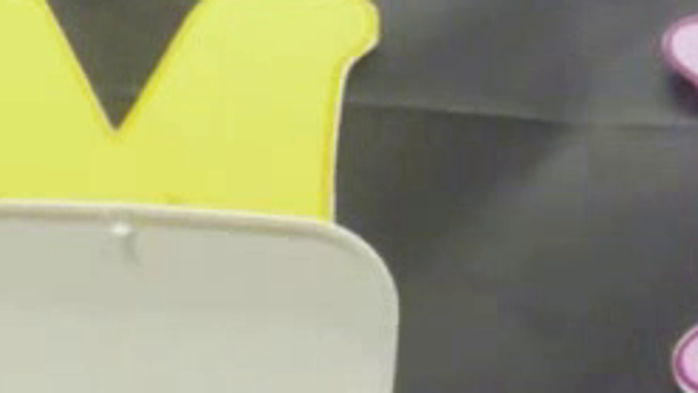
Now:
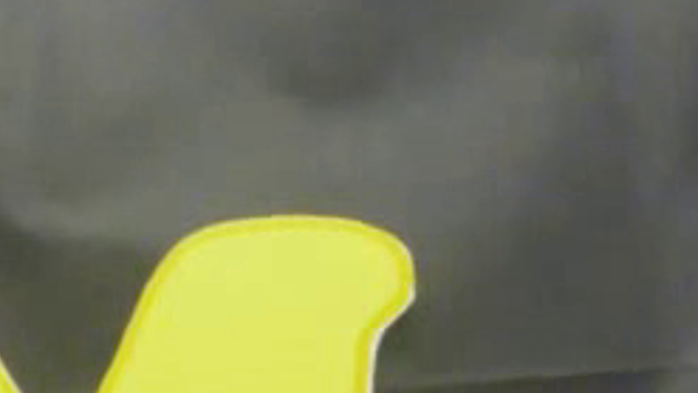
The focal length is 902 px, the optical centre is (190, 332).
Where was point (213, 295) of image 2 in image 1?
[233, 26]
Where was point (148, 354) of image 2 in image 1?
[183, 64]
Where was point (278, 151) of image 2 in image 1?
out of view
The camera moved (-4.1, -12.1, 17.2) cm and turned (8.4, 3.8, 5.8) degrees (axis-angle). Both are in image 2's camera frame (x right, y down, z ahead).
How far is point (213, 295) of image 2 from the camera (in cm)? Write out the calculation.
In image 1: (233, 26)
Lens distortion: too large to triangulate
Depth by eye ≈ 43.9 cm
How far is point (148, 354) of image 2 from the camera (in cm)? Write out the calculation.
In image 1: (183, 64)
Lens distortion: too large to triangulate
Depth by eye ≈ 43.7 cm
